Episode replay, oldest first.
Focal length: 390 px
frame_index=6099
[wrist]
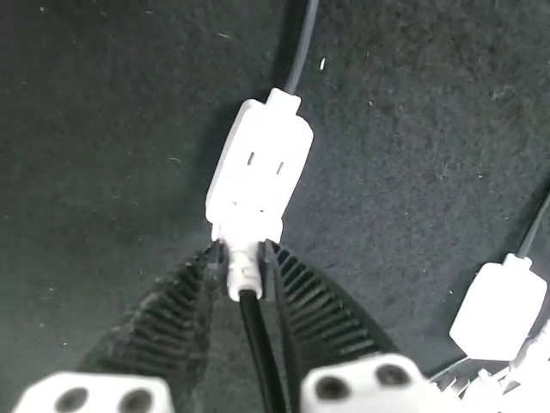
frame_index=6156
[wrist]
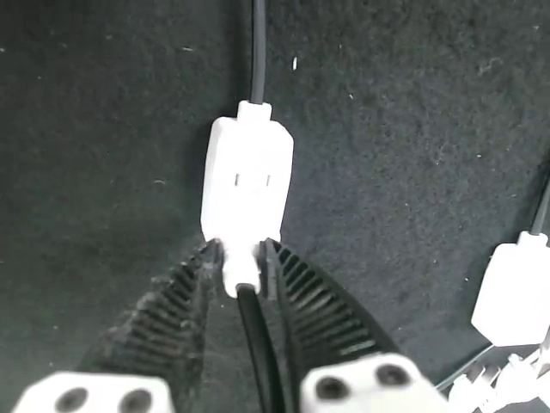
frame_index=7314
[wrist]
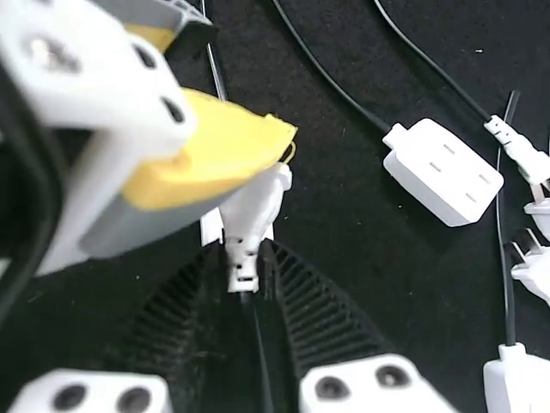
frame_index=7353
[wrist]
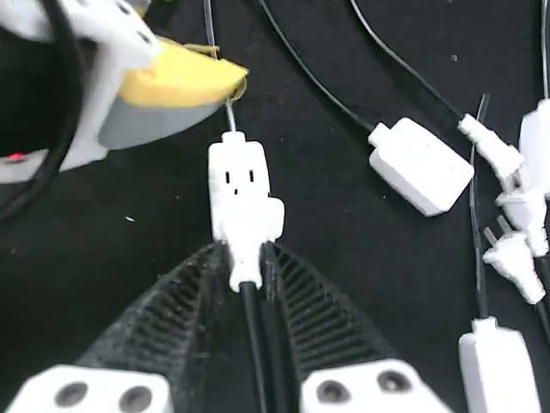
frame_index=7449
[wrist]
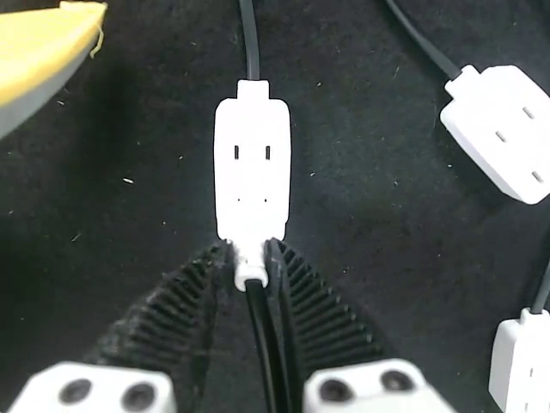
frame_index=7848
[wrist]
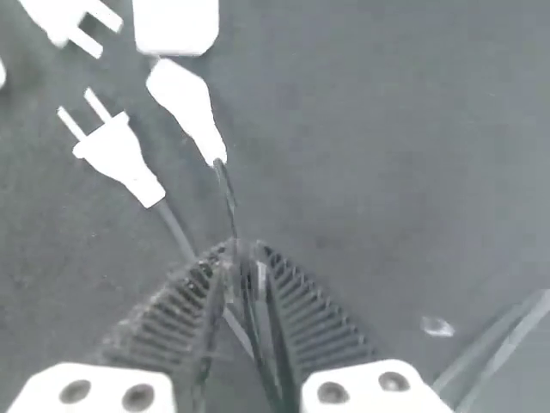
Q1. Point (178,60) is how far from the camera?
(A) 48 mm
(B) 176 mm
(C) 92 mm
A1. B

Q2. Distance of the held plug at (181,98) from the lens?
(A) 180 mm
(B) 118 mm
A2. A

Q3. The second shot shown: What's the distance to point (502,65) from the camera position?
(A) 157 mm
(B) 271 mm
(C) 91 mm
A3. A

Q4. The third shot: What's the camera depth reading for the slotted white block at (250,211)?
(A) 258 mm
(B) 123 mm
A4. B

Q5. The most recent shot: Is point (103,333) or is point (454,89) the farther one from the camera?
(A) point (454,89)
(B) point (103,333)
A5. A

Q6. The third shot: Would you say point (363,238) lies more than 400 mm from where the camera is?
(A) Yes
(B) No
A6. B

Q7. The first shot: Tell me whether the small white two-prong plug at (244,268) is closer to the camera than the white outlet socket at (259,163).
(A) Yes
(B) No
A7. A

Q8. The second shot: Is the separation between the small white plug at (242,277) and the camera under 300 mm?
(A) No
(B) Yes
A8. B

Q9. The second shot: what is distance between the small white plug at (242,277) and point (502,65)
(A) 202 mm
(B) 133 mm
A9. B

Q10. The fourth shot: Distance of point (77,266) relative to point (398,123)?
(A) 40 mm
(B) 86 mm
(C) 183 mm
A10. C

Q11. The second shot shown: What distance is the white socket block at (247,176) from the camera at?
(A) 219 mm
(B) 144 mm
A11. B

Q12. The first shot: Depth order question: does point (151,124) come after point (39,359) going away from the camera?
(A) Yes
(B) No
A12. B

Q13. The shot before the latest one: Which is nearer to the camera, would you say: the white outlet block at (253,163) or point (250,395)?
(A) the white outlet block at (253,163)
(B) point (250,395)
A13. A

